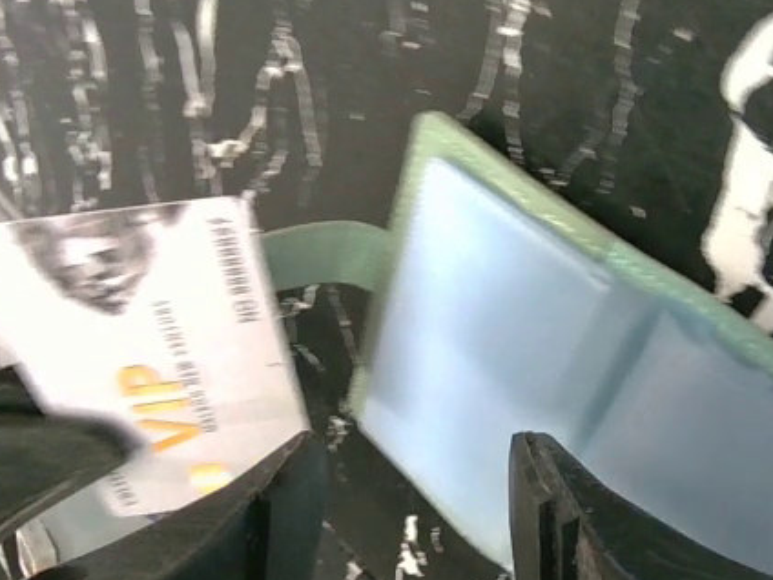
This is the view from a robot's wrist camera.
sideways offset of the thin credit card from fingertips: left 0.05 meters
